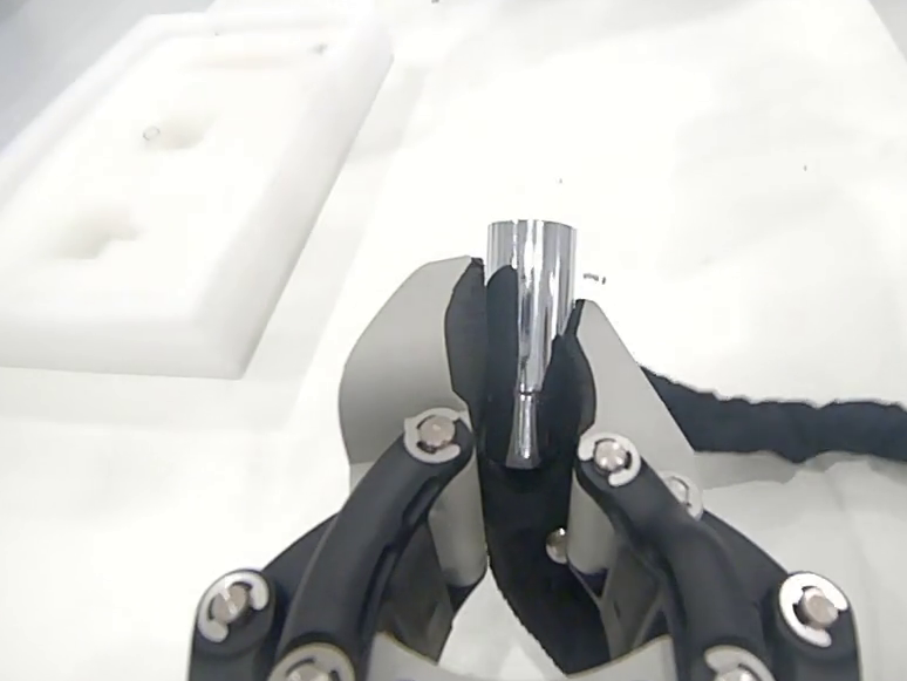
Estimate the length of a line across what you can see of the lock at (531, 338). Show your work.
Real size ≈ 5.1 cm
Endpoints: (531, 219), (531, 462)
Size in pixels = 462 - 219 = 243 px
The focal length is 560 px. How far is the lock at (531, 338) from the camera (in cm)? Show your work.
Distance = focal length × real size / size in pixels = 560 × 5.1 / 243 = 11.8 cm
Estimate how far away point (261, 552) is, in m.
0.213
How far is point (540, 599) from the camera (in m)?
0.111
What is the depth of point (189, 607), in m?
0.202
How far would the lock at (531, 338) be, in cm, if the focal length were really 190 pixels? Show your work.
Distance = focal length × real size / size in pixels = 190 × 5.1 / 243 = 4.0 cm
